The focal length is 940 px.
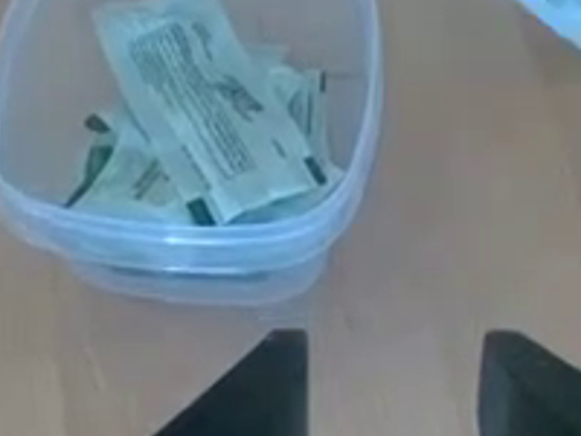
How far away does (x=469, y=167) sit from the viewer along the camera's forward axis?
254 mm

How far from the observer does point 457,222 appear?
0.25 meters

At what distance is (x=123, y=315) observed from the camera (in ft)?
0.77

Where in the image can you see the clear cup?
(181, 94)

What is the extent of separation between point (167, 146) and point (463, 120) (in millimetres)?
91

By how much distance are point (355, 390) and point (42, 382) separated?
0.08 m

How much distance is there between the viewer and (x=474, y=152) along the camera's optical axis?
0.26 m

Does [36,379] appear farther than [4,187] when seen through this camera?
Yes

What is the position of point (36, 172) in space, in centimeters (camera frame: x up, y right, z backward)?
(1.0, -5.9, -22.0)

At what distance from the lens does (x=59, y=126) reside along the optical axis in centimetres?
23.3

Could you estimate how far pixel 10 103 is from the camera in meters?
0.21

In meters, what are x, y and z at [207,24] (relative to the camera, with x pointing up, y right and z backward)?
(0.047, -0.020, -0.230)

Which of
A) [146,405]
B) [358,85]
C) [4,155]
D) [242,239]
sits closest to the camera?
[242,239]

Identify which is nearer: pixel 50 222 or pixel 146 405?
pixel 50 222

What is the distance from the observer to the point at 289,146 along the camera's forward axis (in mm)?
218

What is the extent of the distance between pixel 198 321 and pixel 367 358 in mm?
43

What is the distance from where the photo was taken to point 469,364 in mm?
228

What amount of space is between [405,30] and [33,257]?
0.408ft
